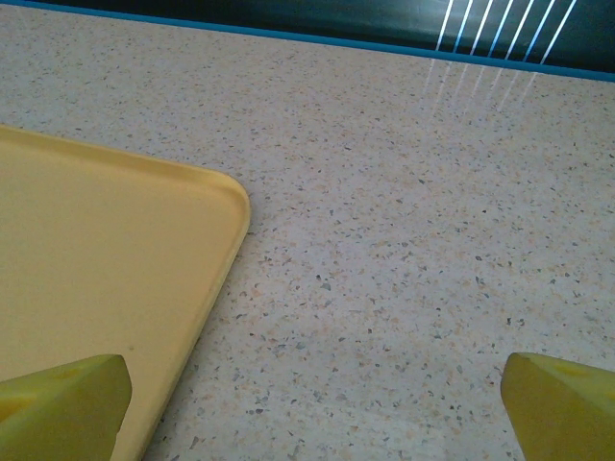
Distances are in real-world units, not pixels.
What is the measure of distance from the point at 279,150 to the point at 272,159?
0.012 m

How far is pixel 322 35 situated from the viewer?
16.26 inches

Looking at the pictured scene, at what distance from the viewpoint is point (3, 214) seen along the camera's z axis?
21.4 cm

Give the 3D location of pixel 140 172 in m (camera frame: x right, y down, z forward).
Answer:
(-0.108, -0.040, 0.240)

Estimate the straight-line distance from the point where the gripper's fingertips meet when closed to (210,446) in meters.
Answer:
0.085

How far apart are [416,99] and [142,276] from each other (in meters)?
0.256

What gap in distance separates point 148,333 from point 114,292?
1.21 inches

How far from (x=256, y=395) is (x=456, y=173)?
0.640 ft

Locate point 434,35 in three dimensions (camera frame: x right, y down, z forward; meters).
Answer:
(0.132, -0.210, 0.392)

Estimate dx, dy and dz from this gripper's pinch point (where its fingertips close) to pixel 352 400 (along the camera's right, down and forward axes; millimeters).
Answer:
(17, 37, 69)

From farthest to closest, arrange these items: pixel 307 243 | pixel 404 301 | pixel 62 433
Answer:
pixel 307 243 > pixel 404 301 > pixel 62 433

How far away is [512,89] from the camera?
0.337m

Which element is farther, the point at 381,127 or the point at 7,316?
the point at 381,127

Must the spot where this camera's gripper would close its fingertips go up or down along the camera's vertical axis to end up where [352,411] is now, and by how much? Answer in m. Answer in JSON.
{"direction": "down", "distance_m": 0.041}

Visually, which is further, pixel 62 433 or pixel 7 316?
pixel 7 316

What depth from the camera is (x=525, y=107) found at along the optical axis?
12.57 inches

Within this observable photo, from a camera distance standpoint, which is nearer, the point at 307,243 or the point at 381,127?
the point at 307,243

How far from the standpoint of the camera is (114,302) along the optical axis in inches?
7.20

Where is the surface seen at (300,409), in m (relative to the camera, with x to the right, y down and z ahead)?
(-0.004, 0.074, 0.159)

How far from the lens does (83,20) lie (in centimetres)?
39.0

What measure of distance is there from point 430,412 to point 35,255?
21.1cm

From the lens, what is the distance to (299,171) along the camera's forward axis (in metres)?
0.254

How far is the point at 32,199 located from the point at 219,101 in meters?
0.151

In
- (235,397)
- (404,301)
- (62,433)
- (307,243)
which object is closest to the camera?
(62,433)

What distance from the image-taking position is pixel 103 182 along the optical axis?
23.4 centimetres

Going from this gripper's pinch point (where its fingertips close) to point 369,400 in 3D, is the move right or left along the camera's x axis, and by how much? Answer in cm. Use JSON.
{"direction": "right", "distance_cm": 2.5}

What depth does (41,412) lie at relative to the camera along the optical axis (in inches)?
2.58
